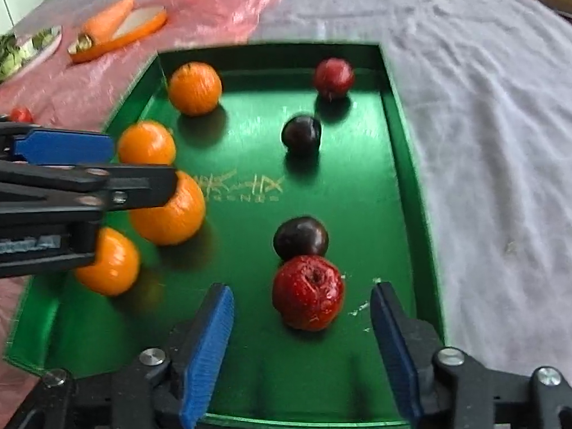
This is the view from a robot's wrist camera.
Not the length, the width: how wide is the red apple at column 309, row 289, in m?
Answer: It measures about 0.032 m.
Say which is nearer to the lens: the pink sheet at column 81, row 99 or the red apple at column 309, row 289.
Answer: I'd say the red apple.
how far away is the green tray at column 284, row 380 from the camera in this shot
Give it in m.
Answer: I'd say 0.148 m.
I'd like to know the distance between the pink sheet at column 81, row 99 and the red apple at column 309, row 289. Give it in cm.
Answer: It's about 32.6 cm.
